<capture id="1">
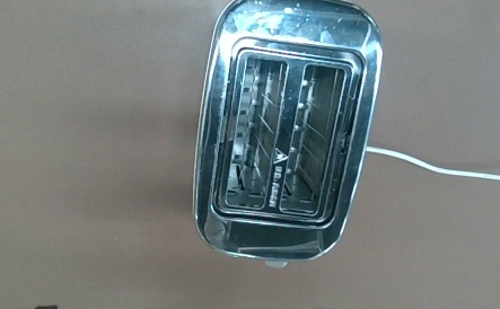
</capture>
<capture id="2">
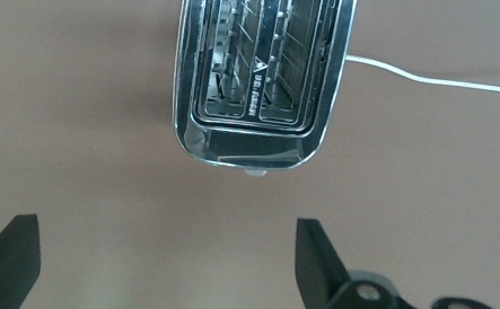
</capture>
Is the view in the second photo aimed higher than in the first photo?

no

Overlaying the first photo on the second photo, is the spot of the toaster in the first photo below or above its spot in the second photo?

below

